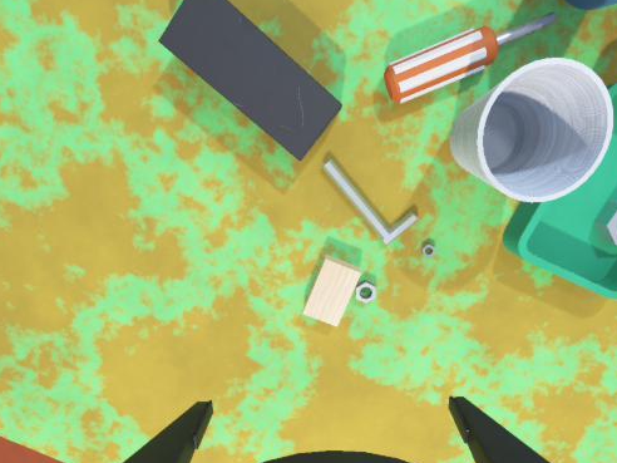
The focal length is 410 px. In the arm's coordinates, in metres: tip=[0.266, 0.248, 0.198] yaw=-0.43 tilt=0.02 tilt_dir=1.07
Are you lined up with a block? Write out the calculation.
Block: pixel (331, 290)
Where the gripper would land: (328, 279)
Offset right in the image ≈ 0.002 m
Offset up in the image ≈ -0.009 m
Image right, in the arm's axes = (cos(yaw), sin(yaw)) = (cos(-0.43), sin(-0.43)) = (0.909, -0.417)
Image up, in the arm's axes = (-sin(yaw), cos(yaw)) = (0.417, 0.909)
Move = offset right · image right + offset up · image up = 0.002 · (0.909, -0.417) + (-0.009) · (0.417, 0.909) = (-0.002, -0.009) m
New position = tip + move = (0.266, 0.248) + (-0.002, -0.009) = (0.264, 0.239) m
Distance to move = √((-0.002)² + (-0.009)²) = 0.009 m
Lined up (within 0.02 m)? 0.009 < 0.02, so yes
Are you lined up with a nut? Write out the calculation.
Nut: pixel (368, 296)
Where the gripper would land: (328, 279)
Offset right in the image ≈ 0.033 m
Offset up in the image ≈ -0.020 m
Image right, in the arm's axes = (cos(yaw), sin(yaw)) = (cos(-0.43), sin(-0.43)) = (0.909, -0.417)
Image up, in the arm's axes = (-sin(yaw), cos(yaw)) = (0.417, 0.909)
Move = offset right · image right + offset up · image up = 0.033 · (0.909, -0.417) + (-0.020) · (0.417, 0.909) = (0.022, -0.032) m
New position = tip + move = (0.266, 0.248) + (0.022, -0.032) = (0.288, 0.216) m
Distance to move = √(0.022² + (-0.032)²) = 0.039 m
Lined up (within 0.02 m)? 0.039 ≥ 0.02, so no
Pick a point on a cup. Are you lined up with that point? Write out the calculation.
Cup: pixel (537, 131)
Where the gripper would land: (328, 279)
Offset right in the image ≈ 0.146 m
Offset up in the image ≈ 0.110 m
Image right, in the arm's axes = (cos(yaw), sin(yaw)) = (cos(-0.43), sin(-0.43)) = (0.909, -0.417)
Image up, in the arm's axes = (-sin(yaw), cos(yaw)) = (0.417, 0.909)
Move = offset right · image right + offset up · image up = 0.146 · (0.909, -0.417) + 0.110 · (0.417, 0.909) = (0.179, 0.039) m
New position = tip + move = (0.266, 0.248) + (0.179, 0.039) = (0.445, 0.287) m
Distance to move = √(0.179² + 0.039²) = 0.183 m
Lined up (within 0.02 m)? 0.183 ≥ 0.02, so no
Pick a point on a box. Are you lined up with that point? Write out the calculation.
Box: pixel (250, 69)
Where the gripper would land: (328, 279)
Offset right in the image ≈ -0.049 m
Offset up in the image ≈ 0.148 m
Image right, in the arm's axes = (cos(yaw), sin(yaw)) = (cos(-0.43), sin(-0.43)) = (0.909, -0.417)
Image up, in the arm's axes = (-sin(yaw), cos(yaw)) = (0.417, 0.909)
Move = offset right · image right + offset up · image up = -0.049 · (0.909, -0.417) + 0.148 · (0.417, 0.909) = (0.017, 0.155) m
New position = tip + move = (0.266, 0.248) + (0.017, 0.155) = (0.283, 0.403) m
Distance to move = √(0.017² + 0.155²) = 0.156 m
Lined up (within 0.02 m)? 0.156 ≥ 0.02, so no
